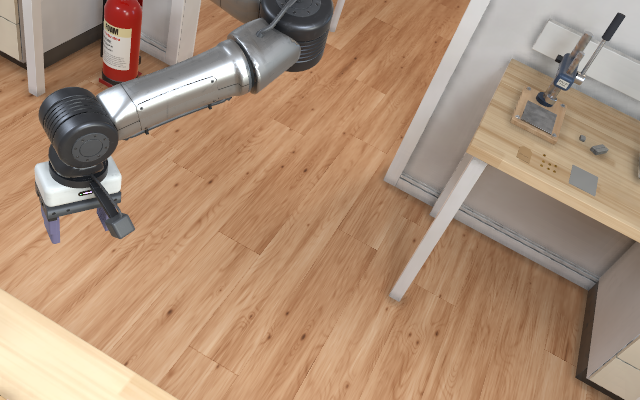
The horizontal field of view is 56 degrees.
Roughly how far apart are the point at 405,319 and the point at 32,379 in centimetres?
154.5

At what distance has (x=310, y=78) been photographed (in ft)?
10.07

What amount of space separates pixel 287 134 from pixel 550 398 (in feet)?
4.92

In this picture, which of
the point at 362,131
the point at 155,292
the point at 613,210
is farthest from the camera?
the point at 362,131

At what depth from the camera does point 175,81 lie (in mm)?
739

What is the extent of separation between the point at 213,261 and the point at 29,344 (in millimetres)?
1282

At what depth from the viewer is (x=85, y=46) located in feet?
9.00

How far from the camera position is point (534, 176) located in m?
1.66

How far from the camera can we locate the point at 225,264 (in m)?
2.12

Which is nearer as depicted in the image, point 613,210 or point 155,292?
point 613,210

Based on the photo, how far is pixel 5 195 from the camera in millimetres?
2064

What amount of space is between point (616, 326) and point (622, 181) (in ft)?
2.00

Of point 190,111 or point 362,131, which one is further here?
point 362,131

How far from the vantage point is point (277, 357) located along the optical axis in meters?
1.92

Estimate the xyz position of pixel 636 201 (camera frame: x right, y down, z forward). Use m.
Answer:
(0.900, 0.004, 1.715)

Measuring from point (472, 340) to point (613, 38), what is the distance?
1132 mm

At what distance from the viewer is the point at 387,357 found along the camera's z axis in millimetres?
2037

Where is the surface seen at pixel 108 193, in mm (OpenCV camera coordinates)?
(-256, -8, 730)

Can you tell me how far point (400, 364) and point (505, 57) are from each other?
44.69 inches

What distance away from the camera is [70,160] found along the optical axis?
700 millimetres

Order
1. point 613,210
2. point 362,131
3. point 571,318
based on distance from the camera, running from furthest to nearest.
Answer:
point 362,131
point 571,318
point 613,210

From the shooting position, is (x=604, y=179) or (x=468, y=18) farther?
(x=468, y=18)

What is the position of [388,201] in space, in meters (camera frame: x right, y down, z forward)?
(0.294, 0.006, 2.585)
